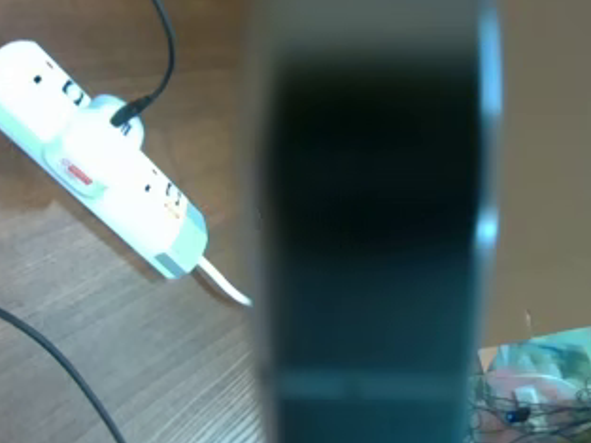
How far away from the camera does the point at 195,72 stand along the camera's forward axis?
628 millimetres

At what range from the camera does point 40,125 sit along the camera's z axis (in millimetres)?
445

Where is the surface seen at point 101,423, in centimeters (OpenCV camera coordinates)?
(-13.6, 14.3, 44.5)

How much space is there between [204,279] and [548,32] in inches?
22.21

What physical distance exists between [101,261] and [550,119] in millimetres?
626

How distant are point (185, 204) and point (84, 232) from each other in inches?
3.54

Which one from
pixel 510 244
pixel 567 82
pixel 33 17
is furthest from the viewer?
pixel 510 244

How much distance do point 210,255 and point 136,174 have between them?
0.11 meters

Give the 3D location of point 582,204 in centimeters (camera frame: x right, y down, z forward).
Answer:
(40.9, -2.5, 83.1)

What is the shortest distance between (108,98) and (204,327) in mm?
206

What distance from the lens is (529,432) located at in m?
2.39

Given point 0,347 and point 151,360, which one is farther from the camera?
point 151,360

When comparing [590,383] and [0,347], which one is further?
[590,383]

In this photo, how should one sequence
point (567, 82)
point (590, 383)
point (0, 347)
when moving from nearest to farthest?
point (0, 347), point (567, 82), point (590, 383)

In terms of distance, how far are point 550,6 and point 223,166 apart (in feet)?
1.61

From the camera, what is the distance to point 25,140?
17.67 inches

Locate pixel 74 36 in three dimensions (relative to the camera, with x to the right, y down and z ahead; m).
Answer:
(-0.173, -0.147, 0.523)

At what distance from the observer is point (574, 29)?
30.43 inches

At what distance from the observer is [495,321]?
37.80 inches

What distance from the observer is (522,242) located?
0.89 metres

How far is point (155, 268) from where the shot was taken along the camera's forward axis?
52.1cm

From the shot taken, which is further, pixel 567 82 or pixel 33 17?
pixel 567 82

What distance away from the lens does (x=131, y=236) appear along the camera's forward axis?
0.50 metres
